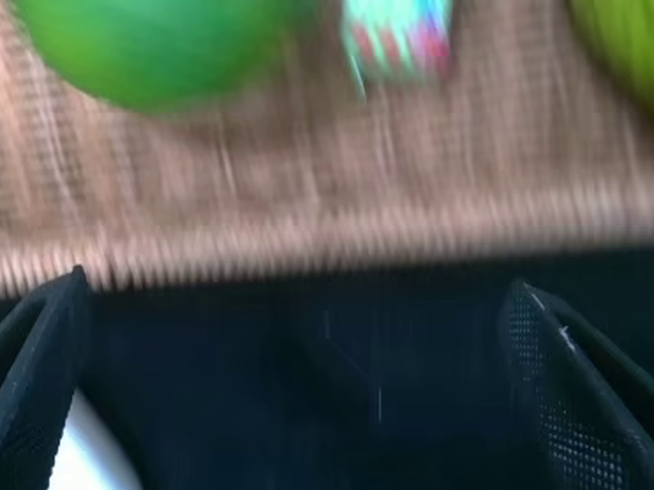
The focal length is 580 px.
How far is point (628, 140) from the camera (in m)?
0.194
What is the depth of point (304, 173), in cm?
20.2
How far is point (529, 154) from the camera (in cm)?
19.7
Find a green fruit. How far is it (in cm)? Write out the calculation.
Location: (152, 53)
Opposite edges: (43, 55), (277, 55)
Apparent span = 277 - 43 = 234 px
Actual span ~ 6.2 cm
Distance = focal length * actual span / apparent span = 580 * 6.2 / 234 = 15.4 cm
